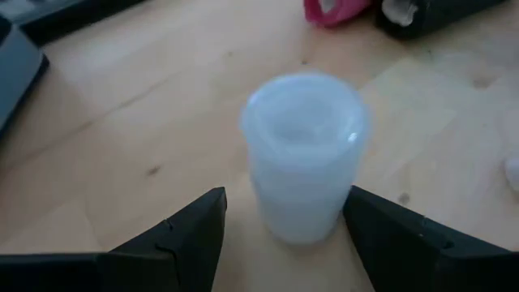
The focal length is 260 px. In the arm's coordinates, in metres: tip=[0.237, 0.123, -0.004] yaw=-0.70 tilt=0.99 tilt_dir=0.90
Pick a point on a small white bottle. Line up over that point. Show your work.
Small white bottle: pixel (302, 154)
Spot straight below the gripper: (285, 194)
Offset right in the picture ≈ 0.004 m
Offset up in the picture ≈ -0.009 m, after correcting for the viewing angle (in raw pixels, the point is above the landing spot)
Picture right, in the arm's axes = (cos(yaw), sin(yaw)) = (cos(-0.70), sin(-0.70)) = (0.765, -0.644)
Picture up, in the arm's axes = (-sin(yaw), cos(yaw)) = (0.644, 0.765)
Move = offset right · picture right + offset up · picture up = 0.004 · (0.765, -0.644) + (-0.009) · (0.644, 0.765) = (-0.003, -0.009) m
Target = tip + move = (0.237, 0.123) + (-0.003, -0.009) = (0.234, 0.114) m
Distance to move = √((-0.003)² + (-0.009)²) = 0.009 m
Lined up before moving (within 0.02 m)? 0.009 < 0.02, so yes
